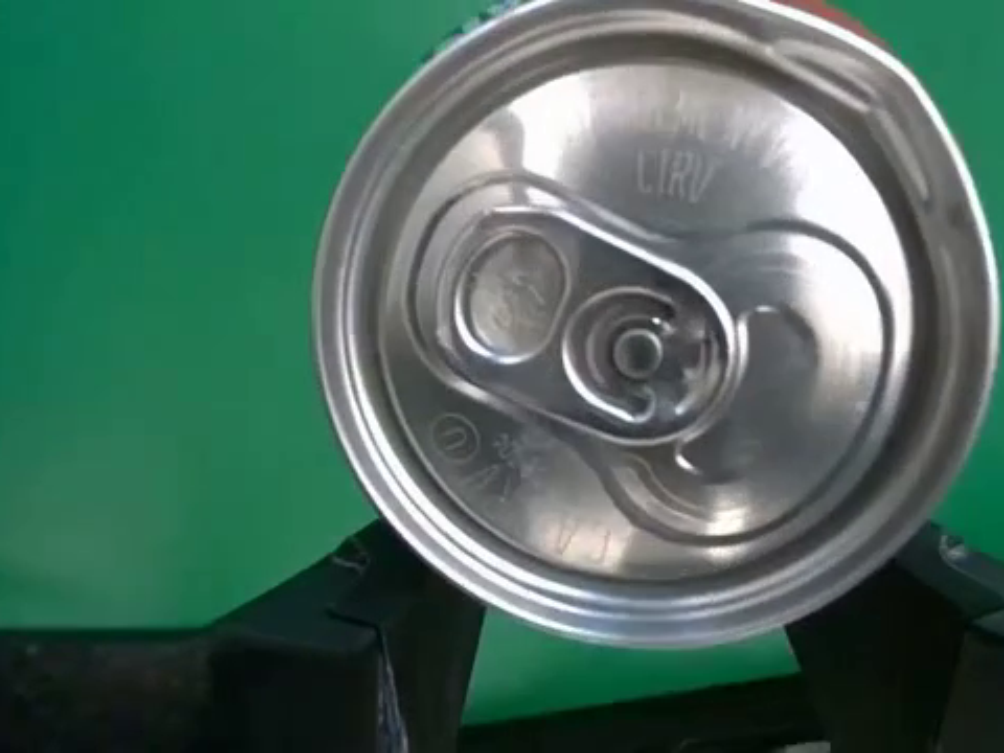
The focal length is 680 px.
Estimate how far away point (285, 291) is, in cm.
19.0
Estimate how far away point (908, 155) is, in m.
0.061
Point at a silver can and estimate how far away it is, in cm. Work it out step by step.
Pixel: (655, 279)
Endpoints: (314, 323), (996, 323)
Span in the image = 996 - 314 = 682 px
True span ~ 6.4 cm
Distance from the camera = focal length * true span / span in the image = 680 * 6.4 / 682 = 6.4 cm
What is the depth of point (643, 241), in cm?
6.5
